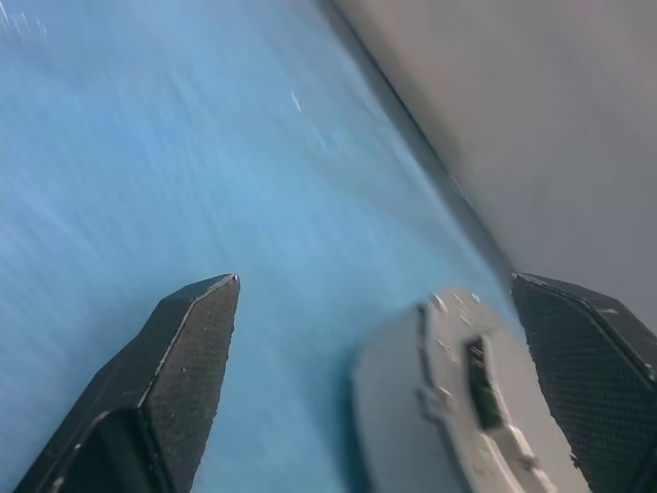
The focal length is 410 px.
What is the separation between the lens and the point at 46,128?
5.01 inches

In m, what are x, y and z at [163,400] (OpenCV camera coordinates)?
(-0.026, 0.024, 0.063)

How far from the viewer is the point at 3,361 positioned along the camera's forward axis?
8.6 centimetres

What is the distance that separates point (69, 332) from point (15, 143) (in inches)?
2.40

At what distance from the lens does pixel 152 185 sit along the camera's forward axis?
144mm

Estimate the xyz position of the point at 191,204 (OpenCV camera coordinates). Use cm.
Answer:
(-5.2, -1.7, 15.2)

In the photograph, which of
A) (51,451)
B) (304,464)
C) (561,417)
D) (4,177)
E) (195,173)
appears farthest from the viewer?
(195,173)

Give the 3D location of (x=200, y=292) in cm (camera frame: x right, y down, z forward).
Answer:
(-2.6, 0.9, 8.4)

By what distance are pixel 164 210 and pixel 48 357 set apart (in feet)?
0.21

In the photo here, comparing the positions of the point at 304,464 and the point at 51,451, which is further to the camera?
the point at 304,464

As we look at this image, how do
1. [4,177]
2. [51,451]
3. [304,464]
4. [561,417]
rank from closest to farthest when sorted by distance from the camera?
1. [51,451]
2. [561,417]
3. [4,177]
4. [304,464]

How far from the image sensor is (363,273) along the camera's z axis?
0.21 m

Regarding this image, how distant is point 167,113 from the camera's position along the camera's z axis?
17.1 cm

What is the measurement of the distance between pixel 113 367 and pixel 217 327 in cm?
2.7

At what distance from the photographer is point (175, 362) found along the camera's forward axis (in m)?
0.07

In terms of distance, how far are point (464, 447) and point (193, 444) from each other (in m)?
0.07

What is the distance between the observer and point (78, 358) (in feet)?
0.32

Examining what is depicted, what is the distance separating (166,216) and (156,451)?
95 mm

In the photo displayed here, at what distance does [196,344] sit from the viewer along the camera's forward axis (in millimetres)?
76

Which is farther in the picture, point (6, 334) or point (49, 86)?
point (49, 86)

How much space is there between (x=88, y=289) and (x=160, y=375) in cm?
6.0

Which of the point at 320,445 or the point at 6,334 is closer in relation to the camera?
the point at 6,334

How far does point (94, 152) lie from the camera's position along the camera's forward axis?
13.5cm
